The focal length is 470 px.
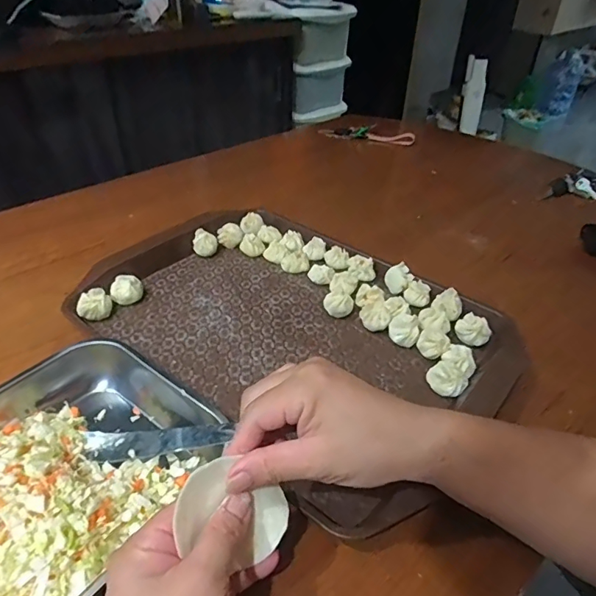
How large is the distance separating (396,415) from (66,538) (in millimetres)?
212

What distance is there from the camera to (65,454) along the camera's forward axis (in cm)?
34.9

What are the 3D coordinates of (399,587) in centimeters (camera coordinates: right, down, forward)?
(6.5, 18.6, 29.8)

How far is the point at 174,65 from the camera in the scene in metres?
1.531

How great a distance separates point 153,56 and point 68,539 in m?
1.521

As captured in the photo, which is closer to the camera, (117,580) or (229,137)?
(117,580)

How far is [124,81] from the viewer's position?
141.8 centimetres

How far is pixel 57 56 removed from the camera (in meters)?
1.277

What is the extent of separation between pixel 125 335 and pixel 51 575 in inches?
9.22

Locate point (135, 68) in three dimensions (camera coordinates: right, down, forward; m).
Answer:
(-0.500, -0.704, 1.429)

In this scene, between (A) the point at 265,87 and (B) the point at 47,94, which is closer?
(B) the point at 47,94

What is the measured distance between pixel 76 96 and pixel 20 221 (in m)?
0.898

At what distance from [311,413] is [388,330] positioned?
8.95 inches

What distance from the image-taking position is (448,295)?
1.599ft

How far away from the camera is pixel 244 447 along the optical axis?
0.888ft

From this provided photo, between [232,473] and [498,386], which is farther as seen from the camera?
[498,386]

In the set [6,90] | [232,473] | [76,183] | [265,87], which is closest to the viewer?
[232,473]

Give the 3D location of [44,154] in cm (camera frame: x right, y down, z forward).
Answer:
(-72.6, -41.2, 133.4)

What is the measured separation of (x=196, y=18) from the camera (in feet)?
4.947

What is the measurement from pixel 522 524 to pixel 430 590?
7.2cm

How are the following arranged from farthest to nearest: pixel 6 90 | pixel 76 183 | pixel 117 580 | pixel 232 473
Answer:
pixel 76 183 → pixel 6 90 → pixel 232 473 → pixel 117 580

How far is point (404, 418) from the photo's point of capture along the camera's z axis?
0.270m

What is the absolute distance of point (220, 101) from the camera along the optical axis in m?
1.701
